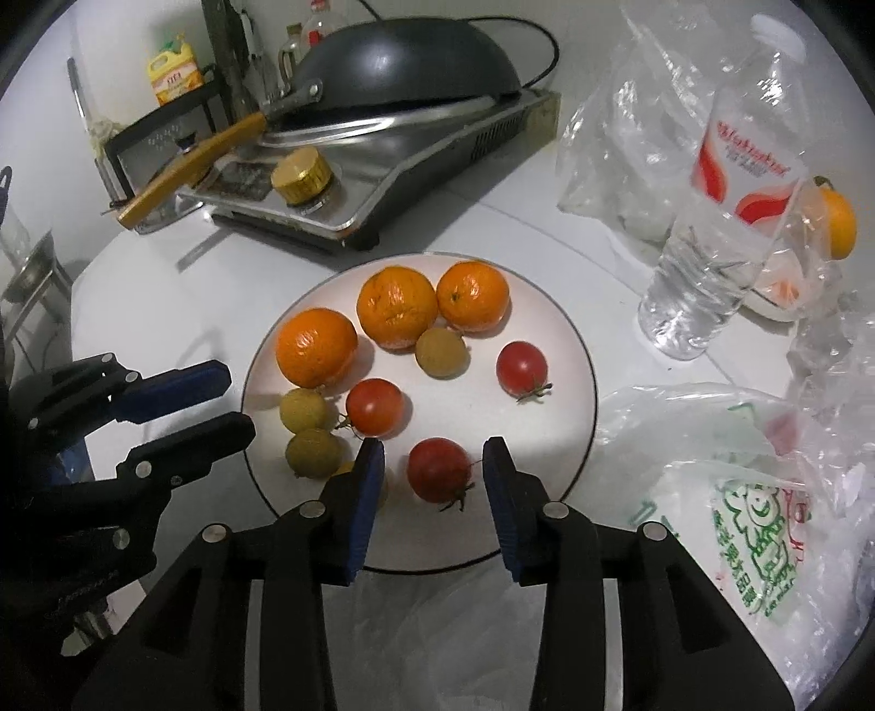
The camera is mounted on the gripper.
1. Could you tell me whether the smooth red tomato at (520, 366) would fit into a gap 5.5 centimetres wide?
Yes.
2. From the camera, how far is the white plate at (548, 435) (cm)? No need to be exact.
Depth: 15 centimetres.
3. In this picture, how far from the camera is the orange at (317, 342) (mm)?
Estimated at 154 millimetres.
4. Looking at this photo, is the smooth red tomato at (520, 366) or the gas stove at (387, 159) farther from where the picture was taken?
The gas stove, I'd say.
